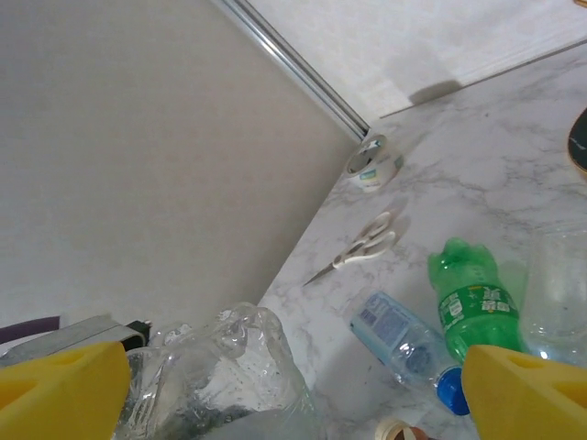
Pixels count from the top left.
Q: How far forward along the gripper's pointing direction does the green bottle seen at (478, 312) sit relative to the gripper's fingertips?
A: 15.8 centimetres
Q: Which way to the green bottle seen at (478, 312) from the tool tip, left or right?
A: Right
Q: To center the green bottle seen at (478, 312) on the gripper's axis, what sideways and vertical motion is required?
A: Right by 14.2 centimetres, down by 10.8 centimetres
